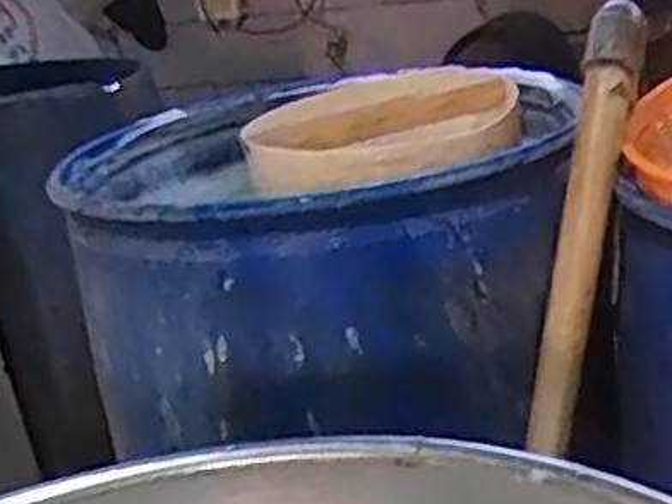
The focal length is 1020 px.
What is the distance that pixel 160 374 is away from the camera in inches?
38.29

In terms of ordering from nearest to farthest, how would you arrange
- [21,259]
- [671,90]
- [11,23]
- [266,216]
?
[266,216] < [671,90] < [21,259] < [11,23]

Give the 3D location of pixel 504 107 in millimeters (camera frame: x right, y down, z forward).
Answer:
(174, -150, 1035)

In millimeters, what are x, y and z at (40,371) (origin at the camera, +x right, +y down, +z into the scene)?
(-554, 224, 2008)

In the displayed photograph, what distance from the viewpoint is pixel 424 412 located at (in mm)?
939

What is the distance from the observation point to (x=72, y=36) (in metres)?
2.676

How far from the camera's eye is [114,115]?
2385 millimetres

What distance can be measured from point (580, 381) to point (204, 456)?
0.381 metres

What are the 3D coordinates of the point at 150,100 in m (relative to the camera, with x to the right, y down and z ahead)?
(-0.434, -0.359, 2.457)

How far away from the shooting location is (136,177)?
125.0 cm

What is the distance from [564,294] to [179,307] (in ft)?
1.152

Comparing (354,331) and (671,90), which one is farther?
(671,90)

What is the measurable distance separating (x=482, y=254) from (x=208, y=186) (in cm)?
50.4

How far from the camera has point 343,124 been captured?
1028 mm

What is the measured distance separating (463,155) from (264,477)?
349 millimetres

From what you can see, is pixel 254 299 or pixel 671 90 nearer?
pixel 254 299

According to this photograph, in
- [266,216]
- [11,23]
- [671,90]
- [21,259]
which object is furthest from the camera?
[11,23]

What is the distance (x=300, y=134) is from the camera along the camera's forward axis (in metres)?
1.016

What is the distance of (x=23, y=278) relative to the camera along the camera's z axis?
78.26 inches

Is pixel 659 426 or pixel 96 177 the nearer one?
pixel 659 426

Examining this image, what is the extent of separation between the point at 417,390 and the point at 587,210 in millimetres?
230

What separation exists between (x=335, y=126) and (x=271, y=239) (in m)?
0.200

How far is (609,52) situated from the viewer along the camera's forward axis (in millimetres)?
929
